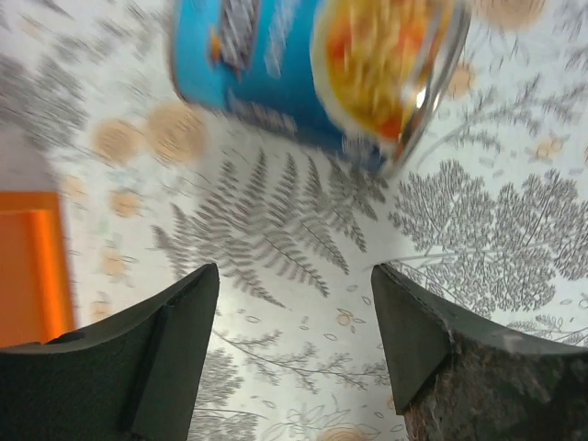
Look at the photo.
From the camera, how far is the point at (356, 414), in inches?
9.3 in
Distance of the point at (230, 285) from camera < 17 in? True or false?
true
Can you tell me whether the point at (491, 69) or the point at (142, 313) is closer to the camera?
the point at (142, 313)
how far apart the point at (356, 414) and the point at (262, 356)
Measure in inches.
2.9 in
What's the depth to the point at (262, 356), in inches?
9.3 in
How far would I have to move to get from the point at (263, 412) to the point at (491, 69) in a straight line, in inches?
10.3 in
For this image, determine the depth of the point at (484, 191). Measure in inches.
8.6 in
